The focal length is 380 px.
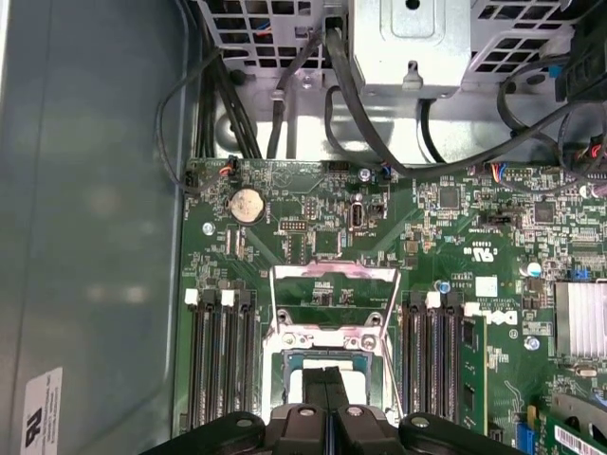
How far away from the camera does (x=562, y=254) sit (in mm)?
225

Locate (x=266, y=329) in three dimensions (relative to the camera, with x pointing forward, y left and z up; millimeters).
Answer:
(223, 21, -58)

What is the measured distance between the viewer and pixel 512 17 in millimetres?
188

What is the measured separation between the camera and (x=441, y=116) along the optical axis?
0.25 metres

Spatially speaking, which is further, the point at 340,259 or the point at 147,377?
the point at 340,259

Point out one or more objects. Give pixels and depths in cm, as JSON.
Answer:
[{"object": "cover", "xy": [334, 269], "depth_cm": 22.6}]

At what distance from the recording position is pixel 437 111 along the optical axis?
0.813 feet

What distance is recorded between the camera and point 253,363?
8.69 inches

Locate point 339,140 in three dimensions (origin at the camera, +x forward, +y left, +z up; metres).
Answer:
(0.248, -0.025, 0.060)

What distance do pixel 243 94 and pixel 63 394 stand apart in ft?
0.66

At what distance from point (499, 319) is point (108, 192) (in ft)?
0.72

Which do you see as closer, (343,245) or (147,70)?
(147,70)

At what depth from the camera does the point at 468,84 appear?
0.821 feet

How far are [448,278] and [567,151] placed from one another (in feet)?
0.40

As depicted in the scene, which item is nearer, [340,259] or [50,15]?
[50,15]

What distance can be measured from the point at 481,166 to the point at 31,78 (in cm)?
22.5

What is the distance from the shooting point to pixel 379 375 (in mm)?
218

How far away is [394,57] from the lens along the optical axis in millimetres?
153
